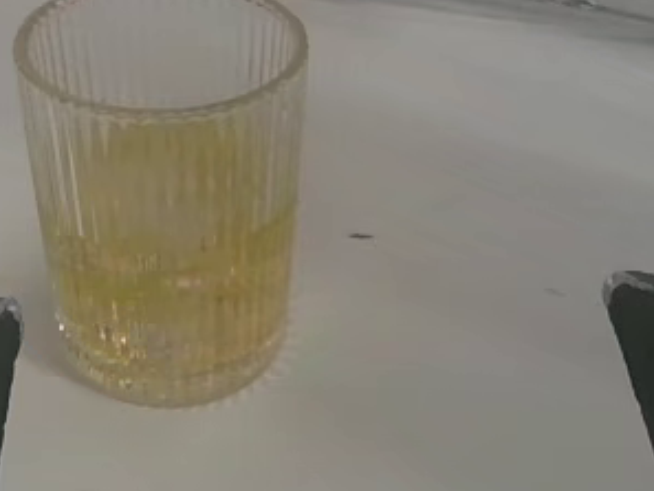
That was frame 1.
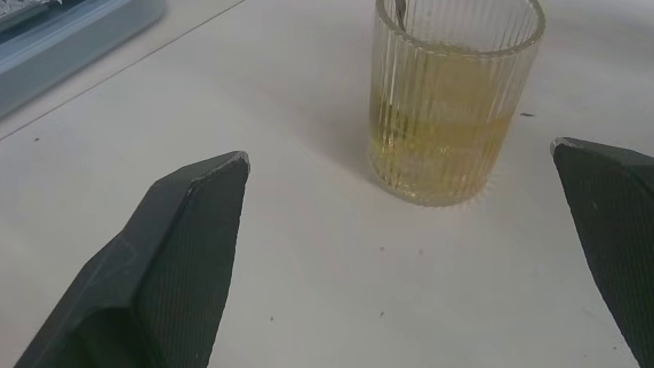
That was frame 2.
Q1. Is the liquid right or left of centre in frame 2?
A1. right

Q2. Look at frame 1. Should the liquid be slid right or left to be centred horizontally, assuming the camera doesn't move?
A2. right

